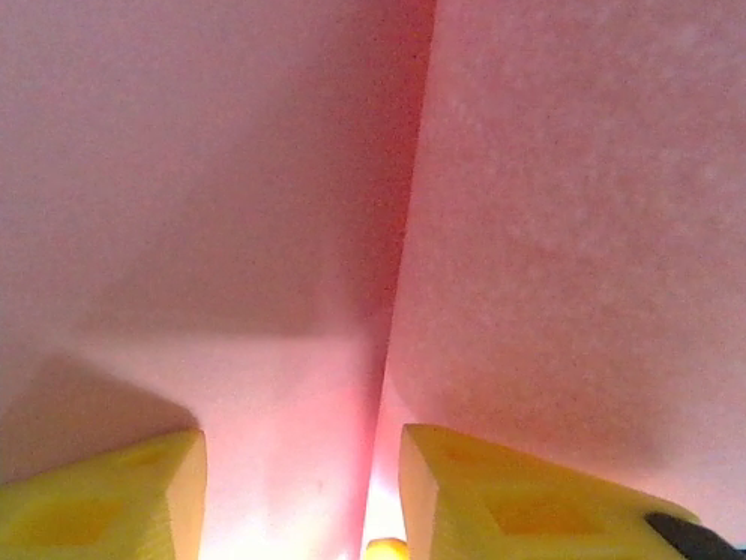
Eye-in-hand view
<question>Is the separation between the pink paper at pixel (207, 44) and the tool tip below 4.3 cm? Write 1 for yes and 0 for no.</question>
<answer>0</answer>
